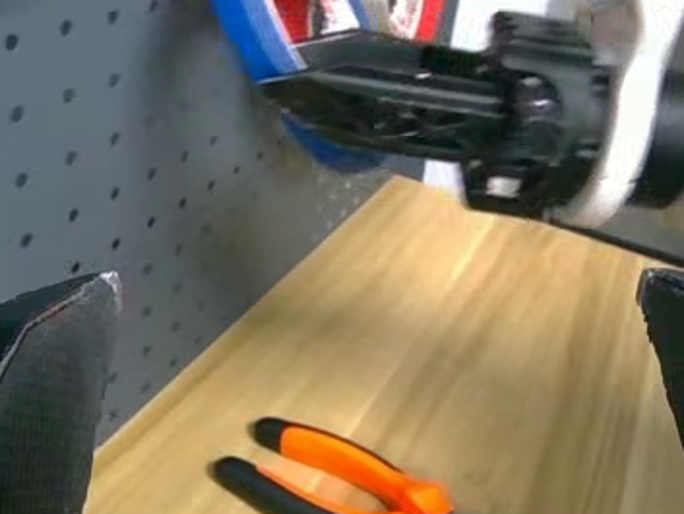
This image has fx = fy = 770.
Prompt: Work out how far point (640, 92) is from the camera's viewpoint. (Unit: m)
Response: 0.254 m

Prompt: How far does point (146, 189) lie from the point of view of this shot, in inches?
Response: 14.4 in

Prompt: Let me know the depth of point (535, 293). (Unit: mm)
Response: 531 mm

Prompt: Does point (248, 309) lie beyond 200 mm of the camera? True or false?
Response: True

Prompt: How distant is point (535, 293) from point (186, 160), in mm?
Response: 266 mm

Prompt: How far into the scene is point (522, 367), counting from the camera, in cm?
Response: 45.8 cm

